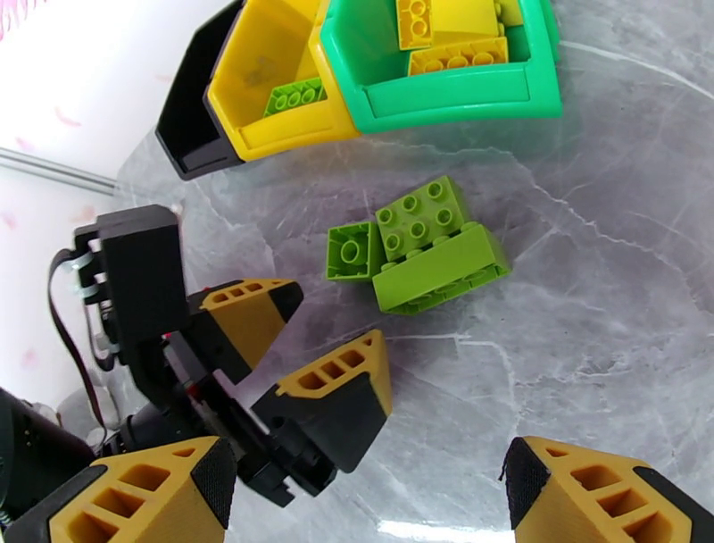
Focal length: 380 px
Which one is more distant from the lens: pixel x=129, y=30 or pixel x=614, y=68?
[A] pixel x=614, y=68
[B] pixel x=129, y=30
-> B
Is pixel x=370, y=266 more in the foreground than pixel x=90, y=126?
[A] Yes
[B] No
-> A
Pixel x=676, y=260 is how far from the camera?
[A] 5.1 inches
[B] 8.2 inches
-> A
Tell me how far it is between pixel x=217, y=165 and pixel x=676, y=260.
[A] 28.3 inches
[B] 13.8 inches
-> B
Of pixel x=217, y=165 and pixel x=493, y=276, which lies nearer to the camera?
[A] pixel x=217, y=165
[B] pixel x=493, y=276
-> B
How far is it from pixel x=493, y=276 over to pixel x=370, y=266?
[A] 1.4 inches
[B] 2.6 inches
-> B
